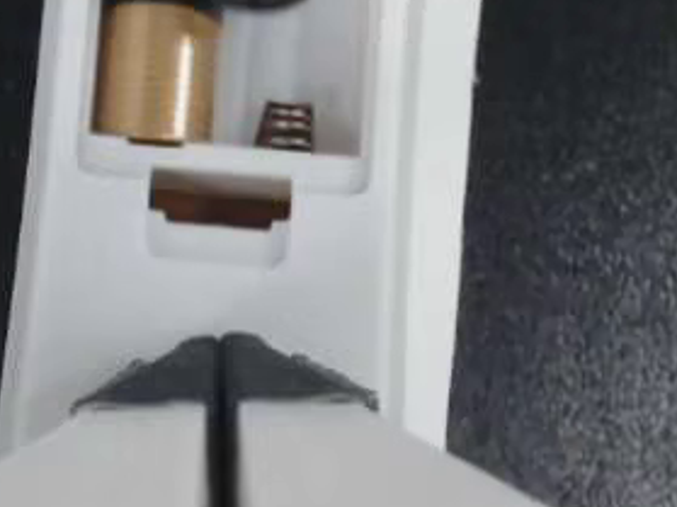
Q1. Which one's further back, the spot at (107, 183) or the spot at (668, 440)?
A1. The spot at (668, 440) is further.

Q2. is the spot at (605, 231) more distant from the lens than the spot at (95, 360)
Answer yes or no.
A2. yes

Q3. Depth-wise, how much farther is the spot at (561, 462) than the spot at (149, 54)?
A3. Looks like 3.8cm.

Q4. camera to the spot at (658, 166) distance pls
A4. Maybe 21.0cm.

